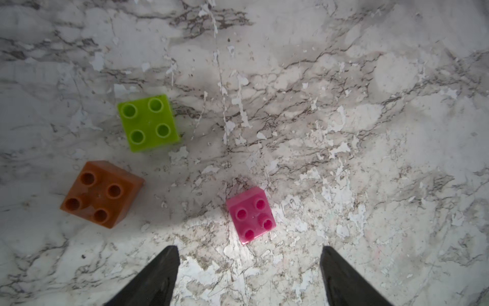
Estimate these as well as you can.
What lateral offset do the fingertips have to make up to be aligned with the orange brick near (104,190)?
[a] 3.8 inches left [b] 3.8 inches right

a

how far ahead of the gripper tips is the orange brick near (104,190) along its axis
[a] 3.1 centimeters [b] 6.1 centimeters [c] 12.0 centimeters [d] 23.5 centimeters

a

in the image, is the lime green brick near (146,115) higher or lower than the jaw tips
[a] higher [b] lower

a

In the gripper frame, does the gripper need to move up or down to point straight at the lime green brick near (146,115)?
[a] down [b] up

b

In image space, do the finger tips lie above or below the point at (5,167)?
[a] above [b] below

b

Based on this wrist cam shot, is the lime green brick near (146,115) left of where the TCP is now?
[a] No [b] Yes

b

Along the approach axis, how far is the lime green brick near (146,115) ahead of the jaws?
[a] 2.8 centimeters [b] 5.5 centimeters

b

